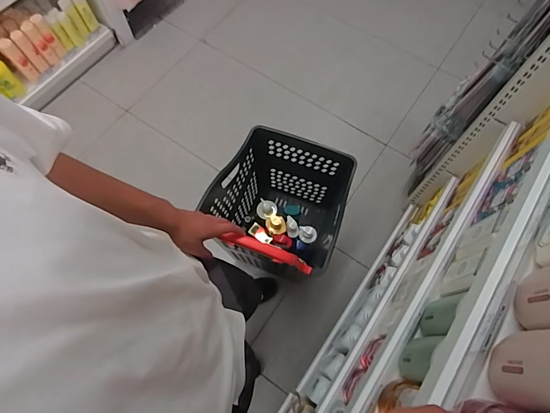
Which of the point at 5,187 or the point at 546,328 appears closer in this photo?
the point at 5,187

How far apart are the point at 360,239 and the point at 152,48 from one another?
1608mm

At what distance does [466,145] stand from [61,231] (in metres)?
1.18

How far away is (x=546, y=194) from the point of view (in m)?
0.51

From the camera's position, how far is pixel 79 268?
0.849ft

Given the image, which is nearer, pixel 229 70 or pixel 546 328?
pixel 546 328

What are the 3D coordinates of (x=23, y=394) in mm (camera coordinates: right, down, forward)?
(-136, 101, 192)

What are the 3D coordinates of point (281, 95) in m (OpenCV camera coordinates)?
(0.037, -0.617, 1.979)

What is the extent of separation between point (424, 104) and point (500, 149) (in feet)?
3.49

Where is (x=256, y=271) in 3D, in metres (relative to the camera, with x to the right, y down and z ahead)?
(-0.077, 0.269, 1.485)

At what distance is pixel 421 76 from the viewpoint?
195.5 centimetres

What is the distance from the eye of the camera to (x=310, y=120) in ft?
6.27

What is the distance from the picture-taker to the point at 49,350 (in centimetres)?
21.5

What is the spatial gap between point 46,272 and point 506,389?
467 mm

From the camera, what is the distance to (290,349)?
57.14 inches

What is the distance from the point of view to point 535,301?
0.41 metres

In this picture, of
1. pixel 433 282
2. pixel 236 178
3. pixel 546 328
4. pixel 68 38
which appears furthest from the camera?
pixel 68 38

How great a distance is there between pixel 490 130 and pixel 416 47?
120.3 cm

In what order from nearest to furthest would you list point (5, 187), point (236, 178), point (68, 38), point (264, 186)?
point (5, 187)
point (236, 178)
point (264, 186)
point (68, 38)

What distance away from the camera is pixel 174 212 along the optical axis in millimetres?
599

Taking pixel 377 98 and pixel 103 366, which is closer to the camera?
pixel 103 366

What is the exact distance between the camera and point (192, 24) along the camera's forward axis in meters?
2.07

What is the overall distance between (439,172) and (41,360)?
1.34 meters
